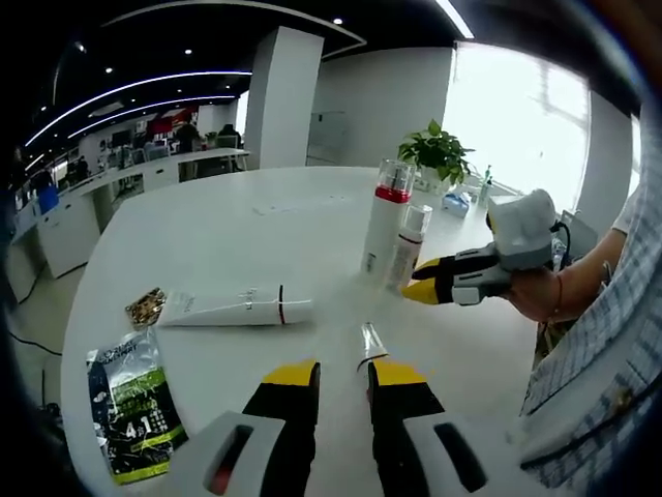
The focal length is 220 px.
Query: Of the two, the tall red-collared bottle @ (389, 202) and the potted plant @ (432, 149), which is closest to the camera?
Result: It looks like the tall red-collared bottle is nearer.
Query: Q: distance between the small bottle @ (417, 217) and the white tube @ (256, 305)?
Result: Looks like 7.8 inches.
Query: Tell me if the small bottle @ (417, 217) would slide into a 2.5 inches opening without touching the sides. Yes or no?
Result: Yes.
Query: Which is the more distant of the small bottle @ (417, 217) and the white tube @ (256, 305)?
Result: The small bottle.
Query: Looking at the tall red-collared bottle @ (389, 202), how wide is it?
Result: Around 1.5 inches, I'd say.
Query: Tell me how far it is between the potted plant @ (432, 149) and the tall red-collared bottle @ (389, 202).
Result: Estimated: 35.2 inches.
